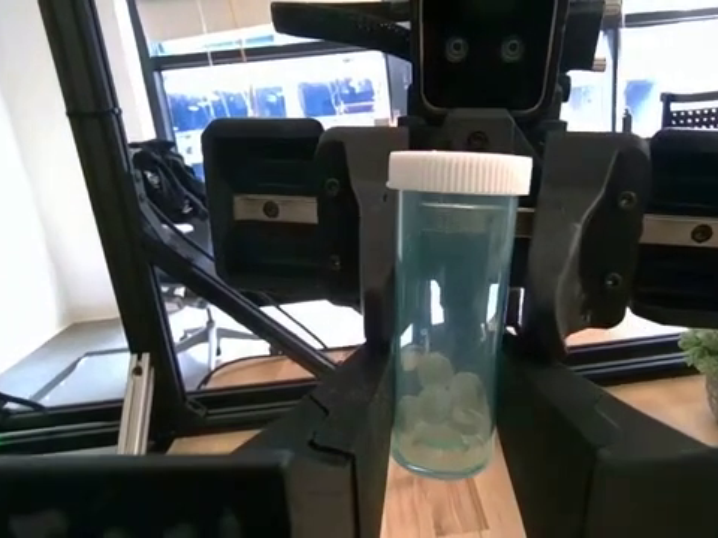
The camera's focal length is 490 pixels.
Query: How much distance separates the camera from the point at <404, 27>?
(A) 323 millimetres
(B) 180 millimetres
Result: B
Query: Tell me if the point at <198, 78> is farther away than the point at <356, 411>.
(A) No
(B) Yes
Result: B
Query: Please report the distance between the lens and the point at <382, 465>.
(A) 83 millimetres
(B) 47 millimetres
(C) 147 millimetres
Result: A
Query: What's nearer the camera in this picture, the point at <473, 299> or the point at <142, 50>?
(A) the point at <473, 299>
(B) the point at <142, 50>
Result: A
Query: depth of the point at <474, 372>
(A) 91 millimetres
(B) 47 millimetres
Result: A
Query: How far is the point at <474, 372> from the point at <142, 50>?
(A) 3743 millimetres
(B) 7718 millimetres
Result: A
